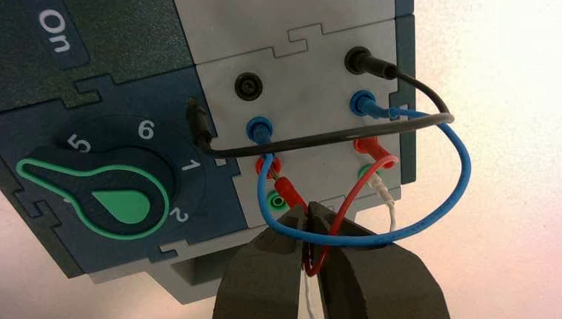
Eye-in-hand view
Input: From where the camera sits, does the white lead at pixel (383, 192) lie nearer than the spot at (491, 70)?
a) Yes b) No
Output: a)
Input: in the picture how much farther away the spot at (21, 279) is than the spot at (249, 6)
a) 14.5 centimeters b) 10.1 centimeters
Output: a)
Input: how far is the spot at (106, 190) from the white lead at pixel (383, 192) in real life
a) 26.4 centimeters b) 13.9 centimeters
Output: b)
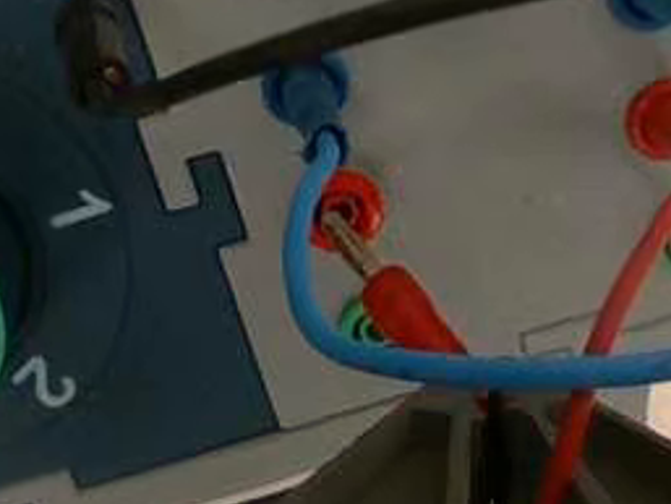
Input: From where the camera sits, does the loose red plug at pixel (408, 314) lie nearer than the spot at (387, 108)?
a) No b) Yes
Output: b)
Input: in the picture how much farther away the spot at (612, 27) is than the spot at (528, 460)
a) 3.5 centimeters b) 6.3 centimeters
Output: b)
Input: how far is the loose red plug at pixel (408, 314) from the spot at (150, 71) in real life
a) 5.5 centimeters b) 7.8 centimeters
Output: a)
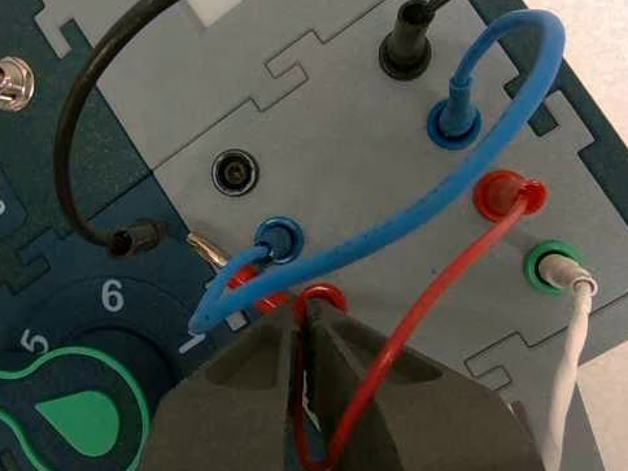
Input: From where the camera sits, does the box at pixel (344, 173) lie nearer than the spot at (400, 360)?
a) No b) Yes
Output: a)
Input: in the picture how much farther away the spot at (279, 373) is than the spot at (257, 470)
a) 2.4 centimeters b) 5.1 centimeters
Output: a)
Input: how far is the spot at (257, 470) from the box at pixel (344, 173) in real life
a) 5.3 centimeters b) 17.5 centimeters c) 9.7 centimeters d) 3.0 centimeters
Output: c)
